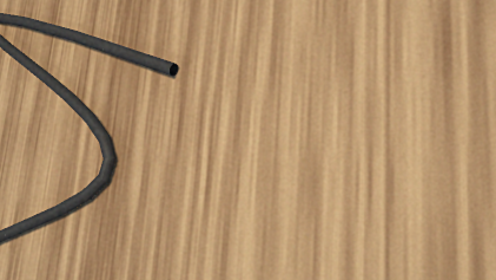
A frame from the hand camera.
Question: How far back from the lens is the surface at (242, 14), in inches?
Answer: 6.9 inches

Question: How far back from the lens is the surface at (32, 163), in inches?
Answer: 8.4 inches

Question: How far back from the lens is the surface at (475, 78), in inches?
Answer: 5.2 inches

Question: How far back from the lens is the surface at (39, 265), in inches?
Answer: 7.8 inches

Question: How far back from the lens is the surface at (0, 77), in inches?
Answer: 9.5 inches

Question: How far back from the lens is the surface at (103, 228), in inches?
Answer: 7.3 inches

